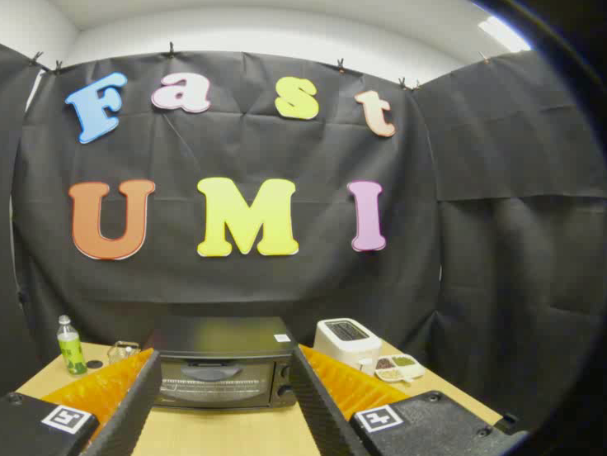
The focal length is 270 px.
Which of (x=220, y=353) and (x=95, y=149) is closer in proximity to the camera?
(x=220, y=353)

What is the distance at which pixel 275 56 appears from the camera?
3.436 ft

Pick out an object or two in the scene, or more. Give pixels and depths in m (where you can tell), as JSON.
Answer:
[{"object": "small glass", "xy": [122, 350]}, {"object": "wooden table", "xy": [220, 441], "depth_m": 0.343}, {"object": "white divided dish", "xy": [398, 368], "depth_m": 0.651}, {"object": "black toaster oven", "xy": [220, 363], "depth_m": 0.418}, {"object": "green bottle", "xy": [71, 346], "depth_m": 0.404}, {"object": "white toaster", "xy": [345, 339], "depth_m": 0.596}]

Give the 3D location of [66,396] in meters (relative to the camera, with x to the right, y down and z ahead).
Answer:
(-0.085, 0.074, 0.052)

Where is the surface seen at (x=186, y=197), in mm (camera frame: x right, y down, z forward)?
(-389, -128, 853)

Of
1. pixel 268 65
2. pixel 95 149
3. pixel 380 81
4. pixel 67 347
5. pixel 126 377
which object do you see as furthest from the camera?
pixel 380 81

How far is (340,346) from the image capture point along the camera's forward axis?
55.9 centimetres

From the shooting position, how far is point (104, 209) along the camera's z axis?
2.375 feet

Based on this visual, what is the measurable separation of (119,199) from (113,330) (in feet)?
1.708

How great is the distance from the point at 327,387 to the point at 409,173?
1237mm

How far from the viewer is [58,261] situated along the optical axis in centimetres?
61.9

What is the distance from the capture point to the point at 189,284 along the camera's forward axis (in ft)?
2.565

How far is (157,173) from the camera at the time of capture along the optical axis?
2.702 ft

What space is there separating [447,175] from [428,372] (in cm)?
95.2

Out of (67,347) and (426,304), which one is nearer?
(67,347)

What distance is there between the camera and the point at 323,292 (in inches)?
37.11

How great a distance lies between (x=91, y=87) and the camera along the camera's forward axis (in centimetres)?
72.8

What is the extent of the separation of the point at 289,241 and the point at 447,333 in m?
0.876
